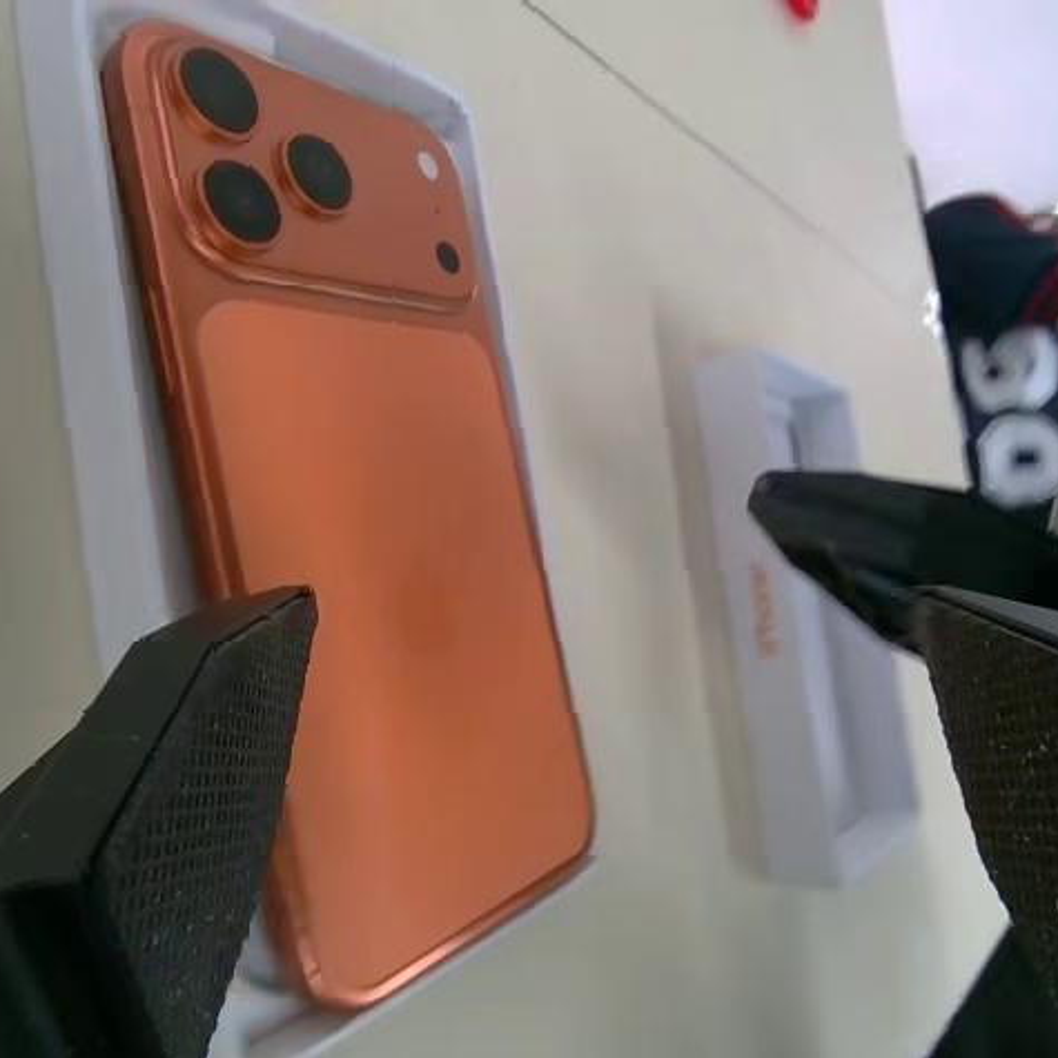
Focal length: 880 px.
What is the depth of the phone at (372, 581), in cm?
15.4
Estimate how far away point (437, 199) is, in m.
0.186
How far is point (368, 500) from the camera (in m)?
0.153
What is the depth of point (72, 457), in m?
0.140
